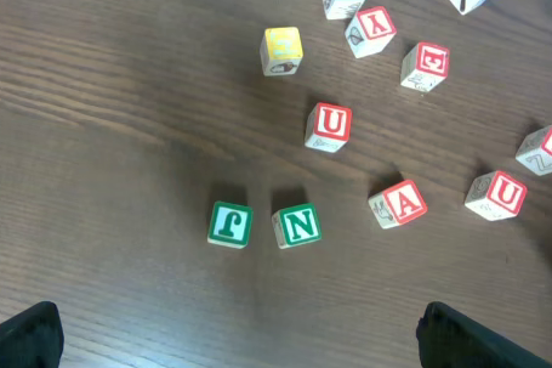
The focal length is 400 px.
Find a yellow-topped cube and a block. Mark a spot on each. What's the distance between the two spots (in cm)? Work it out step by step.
Yellow-topped cube: at (280, 50), depth ≈ 34.6 cm
Block: at (547, 151), depth ≈ 34.5 cm
Difference across the image ≈ 25.2 cm
Depth difference = 34.6 - 34.5 = 0.1 cm
Total distance = √(difference across the image² + depth difference²) = √(25.2² + 0.1²) = 25.2 cm
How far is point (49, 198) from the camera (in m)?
0.326
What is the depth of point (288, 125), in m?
0.361
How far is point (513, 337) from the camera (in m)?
0.336
